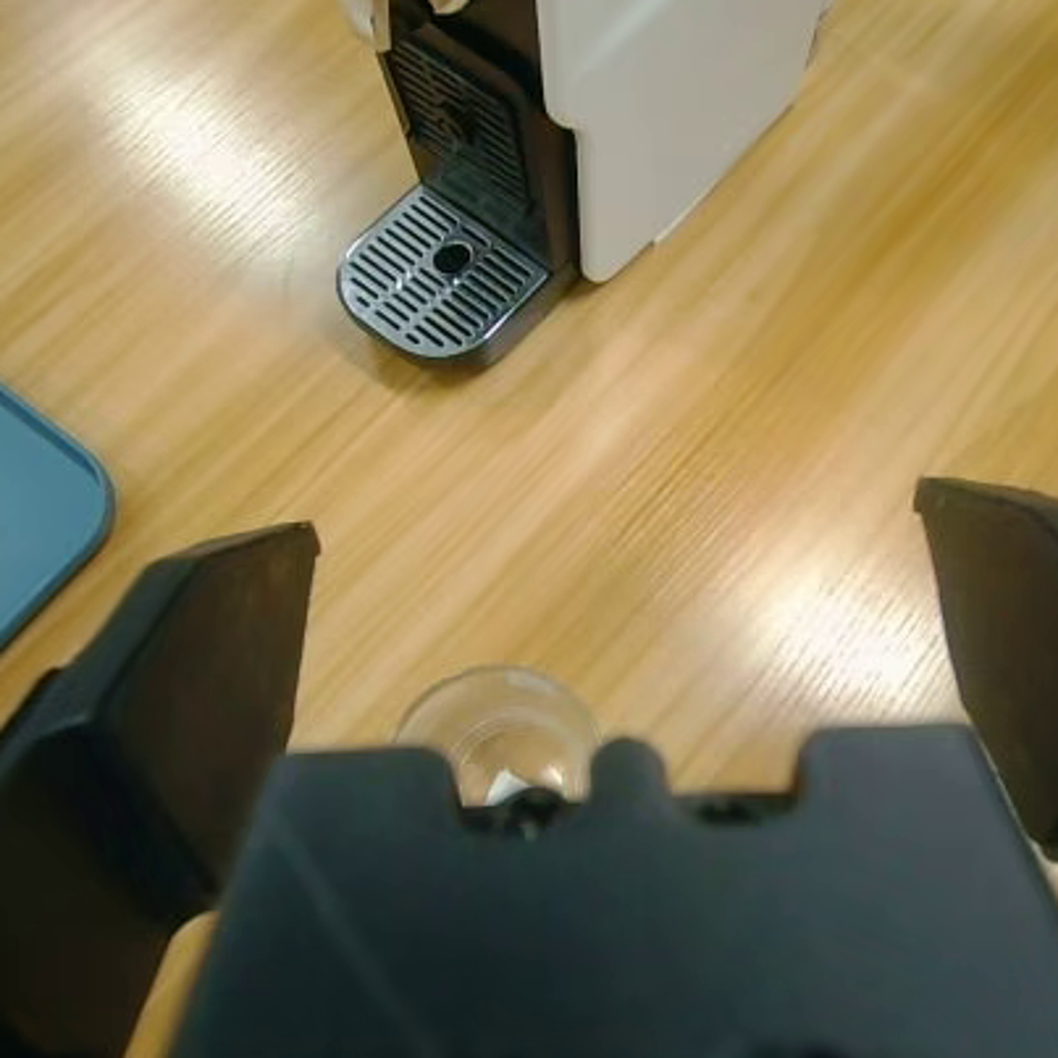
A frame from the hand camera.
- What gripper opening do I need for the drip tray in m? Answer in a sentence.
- My estimate is 0.089 m.
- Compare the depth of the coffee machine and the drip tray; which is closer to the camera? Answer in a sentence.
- The coffee machine is in front.
